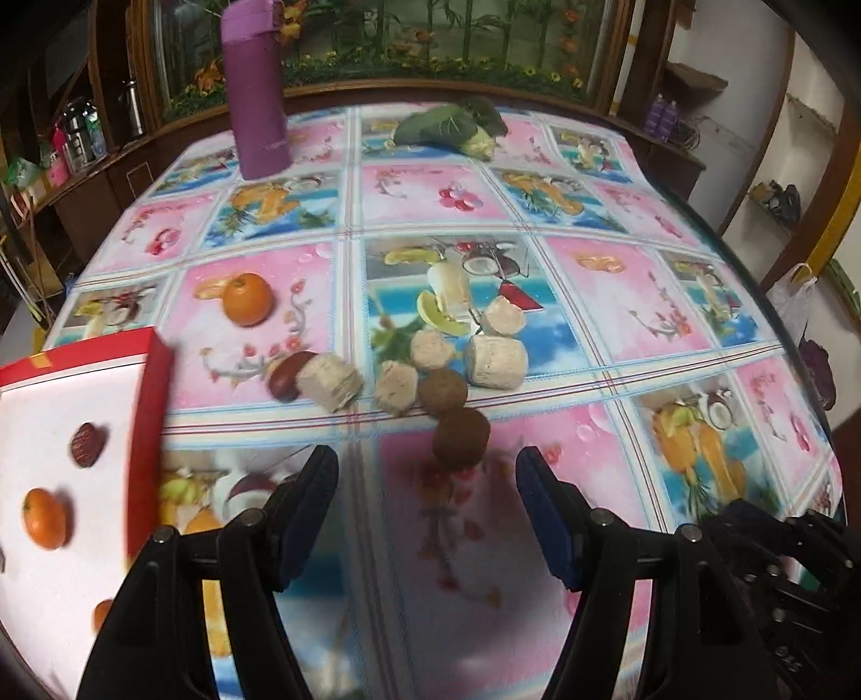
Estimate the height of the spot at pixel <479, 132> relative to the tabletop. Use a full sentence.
Measured up from the tabletop, the spot at pixel <479, 132> is at 1.4in.
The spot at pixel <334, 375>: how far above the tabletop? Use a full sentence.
Measured up from the tabletop, the spot at pixel <334, 375> is at 0.8in.
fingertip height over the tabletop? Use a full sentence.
To bring its tips level with the tabletop, the hand must descend 0.6in.
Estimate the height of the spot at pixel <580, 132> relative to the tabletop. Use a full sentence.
Measured up from the tabletop, the spot at pixel <580, 132> is at 1.4in.
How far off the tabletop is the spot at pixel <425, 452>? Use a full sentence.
The spot at pixel <425, 452> is 0.0in above the tabletop.
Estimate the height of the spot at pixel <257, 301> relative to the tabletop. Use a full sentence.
Relative to the tabletop, the height of the spot at pixel <257, 301> is 0.7in.
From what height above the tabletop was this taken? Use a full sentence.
The lens's height over the tabletop is 5.6in.
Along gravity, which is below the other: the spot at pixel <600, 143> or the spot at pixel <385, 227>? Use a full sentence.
Of the spot at pixel <600, 143> and the spot at pixel <385, 227>, the spot at pixel <385, 227> is lower.
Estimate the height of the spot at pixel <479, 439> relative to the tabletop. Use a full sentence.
Measured up from the tabletop, the spot at pixel <479, 439> is at 0.8in.
